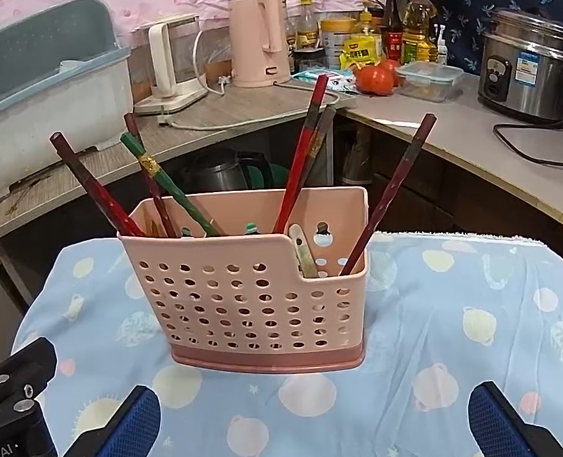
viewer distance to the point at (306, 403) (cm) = 29.6
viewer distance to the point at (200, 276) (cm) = 27.6
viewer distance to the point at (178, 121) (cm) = 76.1
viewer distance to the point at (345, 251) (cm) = 31.8
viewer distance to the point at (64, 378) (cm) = 33.3
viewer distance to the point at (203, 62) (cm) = 94.4
